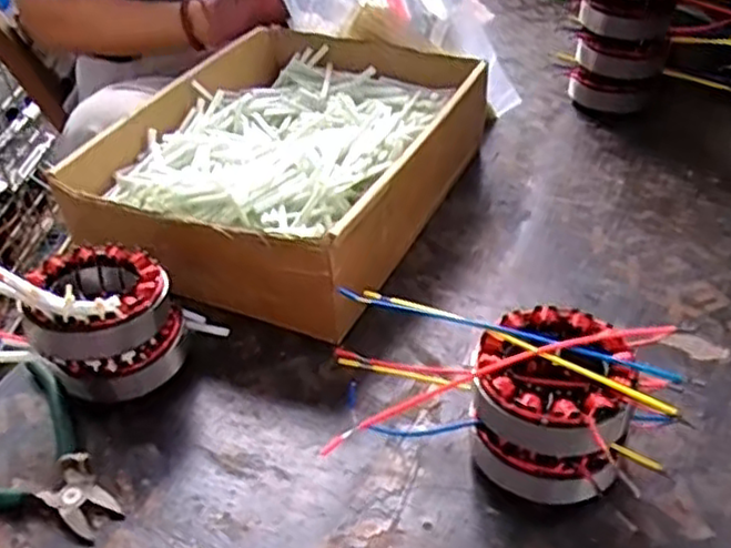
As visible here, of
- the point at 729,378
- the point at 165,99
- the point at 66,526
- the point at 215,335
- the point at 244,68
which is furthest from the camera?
the point at 244,68

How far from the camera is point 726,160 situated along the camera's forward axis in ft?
2.314

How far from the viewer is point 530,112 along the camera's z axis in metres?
0.783

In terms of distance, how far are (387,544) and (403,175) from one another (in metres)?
0.257

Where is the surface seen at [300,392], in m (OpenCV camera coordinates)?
(-0.043, 0.077, 0.497)

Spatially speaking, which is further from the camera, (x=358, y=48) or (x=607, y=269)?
(x=358, y=48)

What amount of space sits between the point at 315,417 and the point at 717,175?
43.8cm

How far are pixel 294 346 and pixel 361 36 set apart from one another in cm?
35.4

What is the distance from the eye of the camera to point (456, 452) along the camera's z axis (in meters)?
0.457

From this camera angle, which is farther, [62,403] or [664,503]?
[62,403]

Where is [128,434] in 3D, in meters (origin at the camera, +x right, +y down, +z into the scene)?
(-0.150, 0.101, 0.482)

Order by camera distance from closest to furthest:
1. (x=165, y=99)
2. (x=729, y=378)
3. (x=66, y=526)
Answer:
(x=66, y=526) → (x=729, y=378) → (x=165, y=99)

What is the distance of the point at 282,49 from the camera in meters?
0.759

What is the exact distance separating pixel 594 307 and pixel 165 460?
12.37 inches

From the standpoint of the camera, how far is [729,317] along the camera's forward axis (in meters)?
0.536

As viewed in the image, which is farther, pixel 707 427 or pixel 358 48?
pixel 358 48

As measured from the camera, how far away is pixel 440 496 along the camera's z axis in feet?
1.425

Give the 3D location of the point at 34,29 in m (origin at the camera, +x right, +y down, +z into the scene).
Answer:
(-0.430, -0.318, 0.991)

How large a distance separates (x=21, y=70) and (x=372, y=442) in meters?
0.958

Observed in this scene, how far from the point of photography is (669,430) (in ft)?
1.499

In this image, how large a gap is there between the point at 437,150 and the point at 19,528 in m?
0.389

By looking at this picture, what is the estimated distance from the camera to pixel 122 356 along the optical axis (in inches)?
18.31

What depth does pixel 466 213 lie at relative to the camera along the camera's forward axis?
0.656 meters
